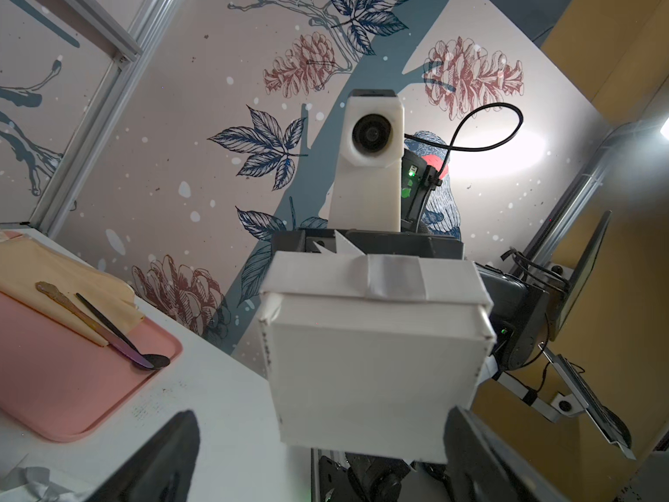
Input: Lateral offset direction of the bow-topped box at (x=375, y=328) relative to the TCP: left or right?
Output: right
Input: To aim at the bow-topped box at (x=375, y=328), must I shift up or down in what my camera sees?
Output: up
Input: How much more forward travel do the fingers need to be level with the bow-topped box at (x=375, y=328), in cm?
Output: 0.7
Input: Quick one: lateral offset from the jaws to the pink tray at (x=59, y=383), in cm? Use signs: + is right.
Output: -33.0
Input: What distance is the pink tray from the camera at, in cm?
Output: 37.1
